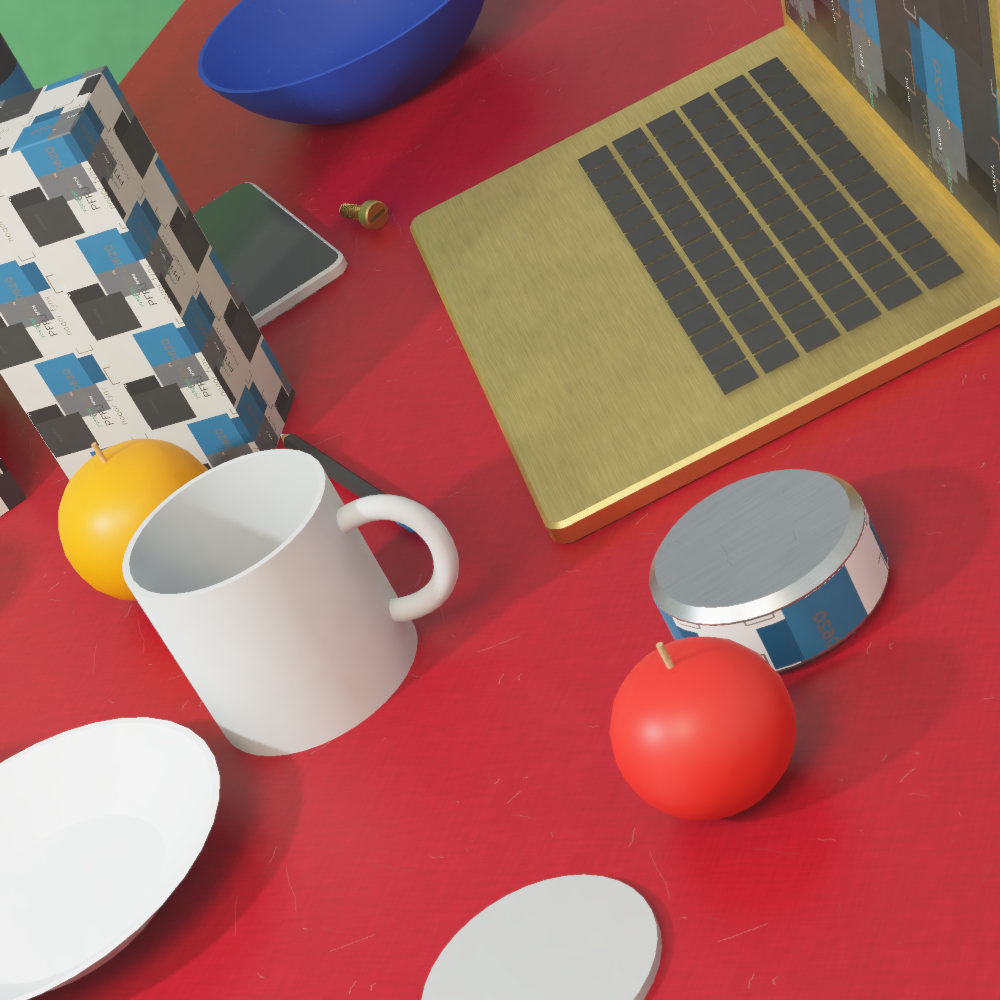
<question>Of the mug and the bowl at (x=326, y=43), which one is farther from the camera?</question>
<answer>Probably the bowl.</answer>
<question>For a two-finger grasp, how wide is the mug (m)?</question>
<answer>It measures about 0.12 metres.</answer>
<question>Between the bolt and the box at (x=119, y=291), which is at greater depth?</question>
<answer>The bolt is farther.</answer>
